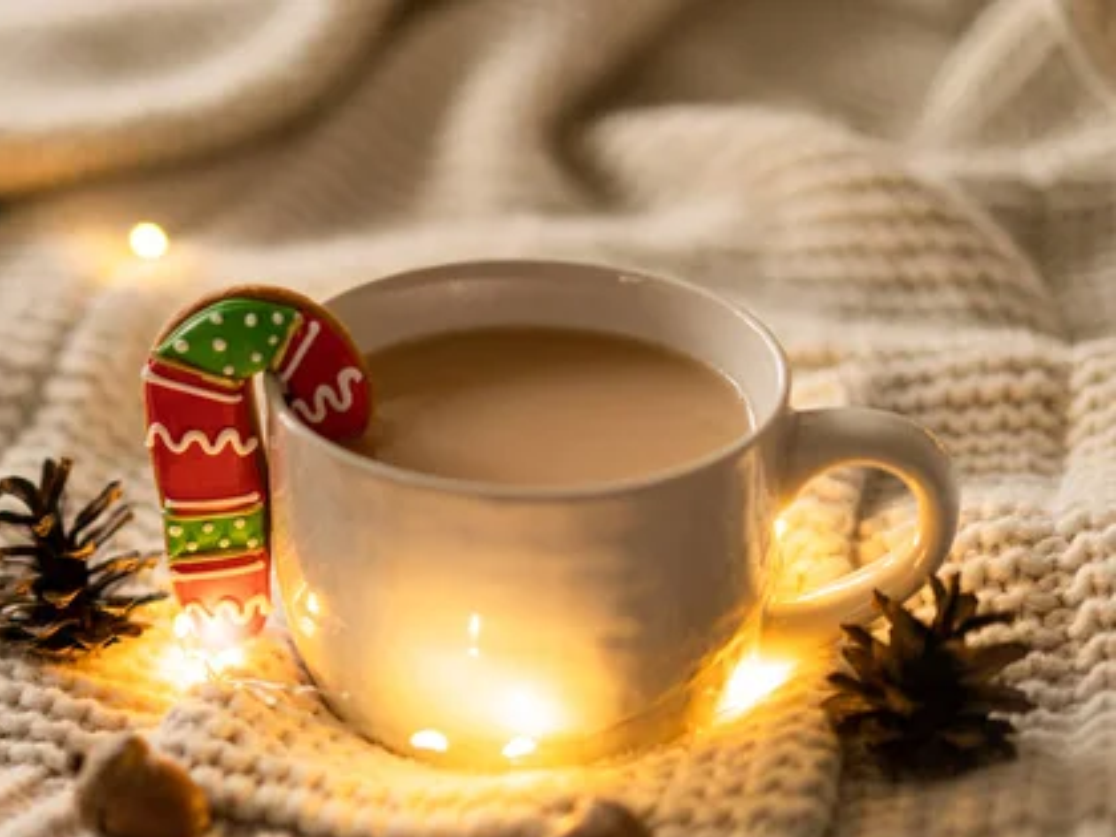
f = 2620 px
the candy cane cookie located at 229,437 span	6 cm
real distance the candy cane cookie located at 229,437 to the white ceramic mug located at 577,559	7 cm
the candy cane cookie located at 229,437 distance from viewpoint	47 cm
